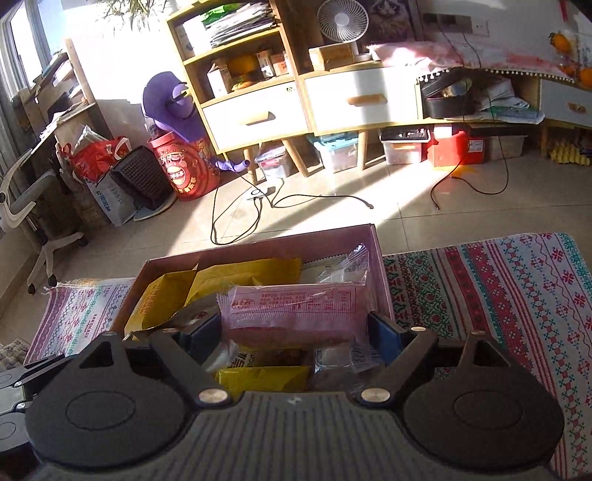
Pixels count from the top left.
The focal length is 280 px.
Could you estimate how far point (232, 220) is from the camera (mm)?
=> 992
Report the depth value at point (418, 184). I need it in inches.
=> 34.2
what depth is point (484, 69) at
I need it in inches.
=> 23.8
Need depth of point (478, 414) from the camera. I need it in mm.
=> 41
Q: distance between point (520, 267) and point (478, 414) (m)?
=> 0.239
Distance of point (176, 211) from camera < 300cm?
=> yes
